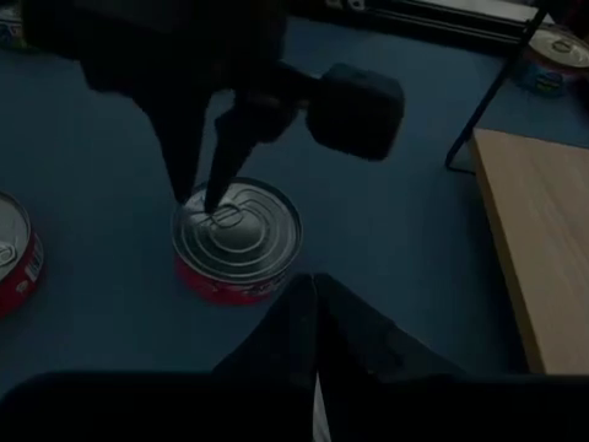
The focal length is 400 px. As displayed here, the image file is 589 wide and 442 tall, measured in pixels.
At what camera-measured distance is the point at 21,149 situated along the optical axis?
30.4 cm

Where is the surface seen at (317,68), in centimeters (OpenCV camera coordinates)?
(2.5, -16.9, 44.6)

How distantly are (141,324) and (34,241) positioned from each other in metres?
0.082

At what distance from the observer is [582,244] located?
284mm

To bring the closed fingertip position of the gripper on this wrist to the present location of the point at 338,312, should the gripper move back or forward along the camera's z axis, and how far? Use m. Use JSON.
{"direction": "back", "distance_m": 0.029}

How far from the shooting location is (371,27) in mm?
523

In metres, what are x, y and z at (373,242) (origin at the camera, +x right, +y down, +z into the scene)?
(0.060, 0.017, 0.312)

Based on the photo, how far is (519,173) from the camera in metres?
0.319

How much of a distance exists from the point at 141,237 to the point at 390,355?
9.63 inches

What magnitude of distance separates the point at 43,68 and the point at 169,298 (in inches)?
11.02

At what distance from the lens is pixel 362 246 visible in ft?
1.008

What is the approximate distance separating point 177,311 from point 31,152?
18.2 cm

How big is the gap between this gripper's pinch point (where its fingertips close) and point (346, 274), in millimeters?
184

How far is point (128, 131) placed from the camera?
0.336 meters

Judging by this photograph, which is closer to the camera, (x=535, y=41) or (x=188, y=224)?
(x=188, y=224)

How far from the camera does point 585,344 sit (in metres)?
0.238

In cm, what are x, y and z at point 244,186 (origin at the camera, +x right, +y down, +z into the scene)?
(-3.3, -2.3, 26.5)

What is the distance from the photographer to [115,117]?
34.6 cm

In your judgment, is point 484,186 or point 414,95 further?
point 414,95

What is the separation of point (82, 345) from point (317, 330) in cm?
20.0

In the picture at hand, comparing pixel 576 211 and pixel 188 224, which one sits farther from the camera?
pixel 576 211

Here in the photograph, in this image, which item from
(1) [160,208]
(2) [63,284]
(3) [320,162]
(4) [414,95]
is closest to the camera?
(2) [63,284]

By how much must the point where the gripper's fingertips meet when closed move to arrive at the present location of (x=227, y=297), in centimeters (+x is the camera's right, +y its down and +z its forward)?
(-4.6, 2.9, 13.9)

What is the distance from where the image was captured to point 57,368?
0.214 m

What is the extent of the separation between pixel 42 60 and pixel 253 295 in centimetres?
32.5

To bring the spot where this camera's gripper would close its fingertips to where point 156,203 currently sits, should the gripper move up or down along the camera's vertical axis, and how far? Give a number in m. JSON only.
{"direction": "up", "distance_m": 0.032}

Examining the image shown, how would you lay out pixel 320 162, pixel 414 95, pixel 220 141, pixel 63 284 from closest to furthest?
pixel 220 141 → pixel 63 284 → pixel 320 162 → pixel 414 95
